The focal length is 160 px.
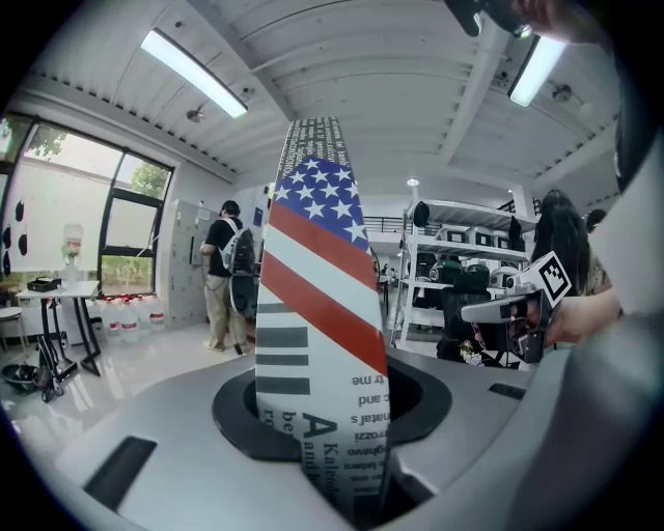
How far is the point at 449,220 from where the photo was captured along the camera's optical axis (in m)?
1.756

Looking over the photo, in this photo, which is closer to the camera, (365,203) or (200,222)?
(200,222)

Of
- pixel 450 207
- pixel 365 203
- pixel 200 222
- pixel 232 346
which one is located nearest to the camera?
pixel 450 207

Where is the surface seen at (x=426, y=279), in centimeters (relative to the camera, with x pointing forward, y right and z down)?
(157.0, 104.0, 14.0)

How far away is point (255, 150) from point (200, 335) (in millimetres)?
3021

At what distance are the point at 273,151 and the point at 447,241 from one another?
2896 mm

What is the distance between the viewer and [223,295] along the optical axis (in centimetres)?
149.8

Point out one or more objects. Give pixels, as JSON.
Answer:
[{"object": "book", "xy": [321, 342]}]

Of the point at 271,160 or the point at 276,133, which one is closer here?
the point at 276,133

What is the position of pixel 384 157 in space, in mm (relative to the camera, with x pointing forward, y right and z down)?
(2062, 801, -1701)

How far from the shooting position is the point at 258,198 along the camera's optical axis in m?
3.711

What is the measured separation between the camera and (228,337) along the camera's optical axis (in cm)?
185.6

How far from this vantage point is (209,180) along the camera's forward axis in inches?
91.98

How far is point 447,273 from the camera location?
141.2 cm

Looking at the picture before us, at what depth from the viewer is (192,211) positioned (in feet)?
5.938

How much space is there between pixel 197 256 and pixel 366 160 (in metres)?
3.049

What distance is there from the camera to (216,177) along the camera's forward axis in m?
2.467

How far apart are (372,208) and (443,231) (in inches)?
255.73
